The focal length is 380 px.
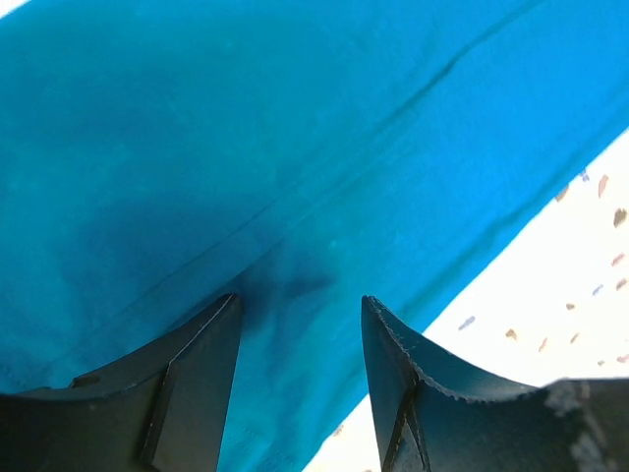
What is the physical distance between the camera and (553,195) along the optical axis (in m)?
0.216

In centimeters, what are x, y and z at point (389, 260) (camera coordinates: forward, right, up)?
(17.8, 3.2, -1.0)

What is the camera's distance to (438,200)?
0.586 feet

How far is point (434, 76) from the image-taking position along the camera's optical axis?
15.5 centimetres

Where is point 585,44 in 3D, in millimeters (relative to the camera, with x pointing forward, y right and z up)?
(181, 127, 93)

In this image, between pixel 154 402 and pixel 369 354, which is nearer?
pixel 154 402

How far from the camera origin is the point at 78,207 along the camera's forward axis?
0.117 metres

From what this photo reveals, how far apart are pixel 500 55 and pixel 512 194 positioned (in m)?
0.069

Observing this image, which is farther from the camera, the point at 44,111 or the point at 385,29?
the point at 385,29

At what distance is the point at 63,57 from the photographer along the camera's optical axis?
0.102m

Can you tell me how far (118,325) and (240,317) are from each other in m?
0.043

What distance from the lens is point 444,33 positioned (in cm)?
14.8

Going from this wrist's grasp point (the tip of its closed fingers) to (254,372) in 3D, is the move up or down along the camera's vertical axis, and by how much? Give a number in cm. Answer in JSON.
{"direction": "down", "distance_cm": 3.5}

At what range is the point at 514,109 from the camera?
0.179 meters

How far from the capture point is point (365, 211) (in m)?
0.163

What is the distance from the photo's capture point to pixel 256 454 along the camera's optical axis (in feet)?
0.613

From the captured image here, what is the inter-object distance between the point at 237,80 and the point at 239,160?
0.026 metres

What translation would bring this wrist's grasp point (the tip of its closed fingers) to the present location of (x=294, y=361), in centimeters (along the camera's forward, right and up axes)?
(2.8, -0.4, -3.2)

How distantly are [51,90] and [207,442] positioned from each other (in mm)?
105

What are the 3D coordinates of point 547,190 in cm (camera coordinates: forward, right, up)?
(21.1, 12.6, 2.7)

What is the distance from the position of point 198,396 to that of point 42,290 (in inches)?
2.63

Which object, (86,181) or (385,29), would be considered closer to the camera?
(86,181)

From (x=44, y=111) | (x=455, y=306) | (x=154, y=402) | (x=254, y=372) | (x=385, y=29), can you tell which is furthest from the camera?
(x=455, y=306)

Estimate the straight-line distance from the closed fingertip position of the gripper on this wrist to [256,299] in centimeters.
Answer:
2.0

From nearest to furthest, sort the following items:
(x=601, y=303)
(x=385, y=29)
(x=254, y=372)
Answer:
(x=385, y=29) < (x=254, y=372) < (x=601, y=303)

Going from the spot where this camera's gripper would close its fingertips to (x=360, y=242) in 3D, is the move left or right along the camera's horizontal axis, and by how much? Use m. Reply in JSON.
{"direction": "right", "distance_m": 0.025}
